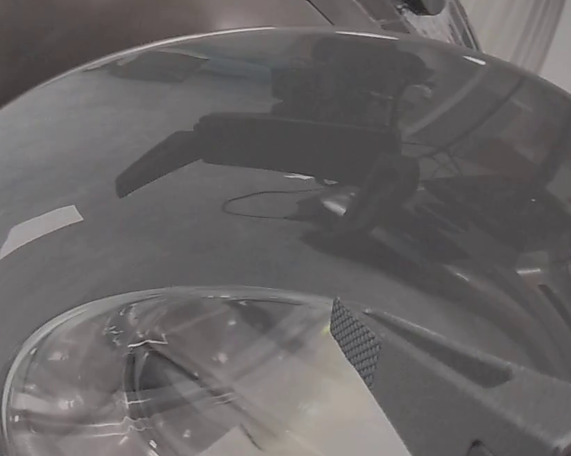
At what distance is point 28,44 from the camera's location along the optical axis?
12.1 cm

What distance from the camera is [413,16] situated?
0.255 meters

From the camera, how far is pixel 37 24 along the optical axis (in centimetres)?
11.8

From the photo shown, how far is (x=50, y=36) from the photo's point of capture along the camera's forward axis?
0.126 metres
